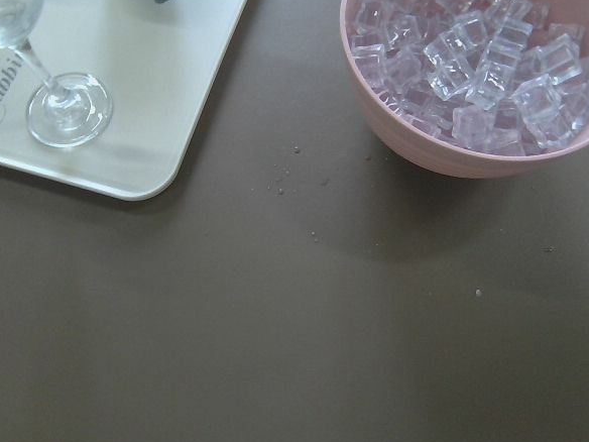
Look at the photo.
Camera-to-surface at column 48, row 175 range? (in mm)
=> 368 millimetres
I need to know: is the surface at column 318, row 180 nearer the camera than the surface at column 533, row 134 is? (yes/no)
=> No
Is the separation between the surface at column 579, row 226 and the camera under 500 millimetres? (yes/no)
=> Yes
